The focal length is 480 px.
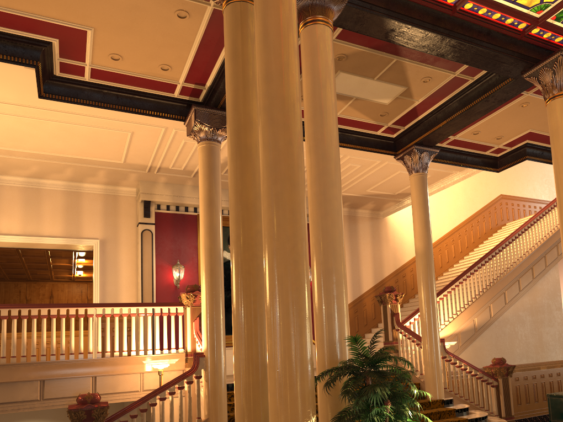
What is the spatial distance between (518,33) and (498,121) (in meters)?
2.83

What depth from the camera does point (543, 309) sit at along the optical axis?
12.0 meters

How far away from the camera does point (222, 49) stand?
7.21m

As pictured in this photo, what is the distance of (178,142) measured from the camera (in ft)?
33.4

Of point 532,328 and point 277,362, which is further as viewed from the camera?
point 532,328

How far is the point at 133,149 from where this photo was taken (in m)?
10.5

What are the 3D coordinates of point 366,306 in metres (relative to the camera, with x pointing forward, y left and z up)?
(14.29, -2.63, -2.88)

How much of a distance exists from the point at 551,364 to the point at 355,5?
10.5 meters

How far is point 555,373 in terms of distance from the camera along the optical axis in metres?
11.6

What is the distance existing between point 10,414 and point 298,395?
48.4 feet

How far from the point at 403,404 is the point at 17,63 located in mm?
6468

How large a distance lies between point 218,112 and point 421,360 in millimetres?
5950

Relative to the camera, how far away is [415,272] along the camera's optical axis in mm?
15378

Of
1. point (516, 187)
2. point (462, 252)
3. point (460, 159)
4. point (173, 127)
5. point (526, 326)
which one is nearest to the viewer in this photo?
point (173, 127)

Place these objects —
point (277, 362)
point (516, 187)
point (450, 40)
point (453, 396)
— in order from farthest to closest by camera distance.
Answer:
point (516, 187), point (453, 396), point (450, 40), point (277, 362)

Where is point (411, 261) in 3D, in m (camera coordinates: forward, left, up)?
(15.42, -4.27, -1.61)

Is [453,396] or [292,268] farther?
[453,396]

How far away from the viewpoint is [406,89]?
325 inches

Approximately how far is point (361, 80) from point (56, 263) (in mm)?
9775

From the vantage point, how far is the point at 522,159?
1066 centimetres

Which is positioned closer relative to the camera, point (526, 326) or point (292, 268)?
point (292, 268)

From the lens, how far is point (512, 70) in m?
7.28

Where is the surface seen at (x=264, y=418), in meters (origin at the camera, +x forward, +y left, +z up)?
(3.92, 0.13, -1.77)
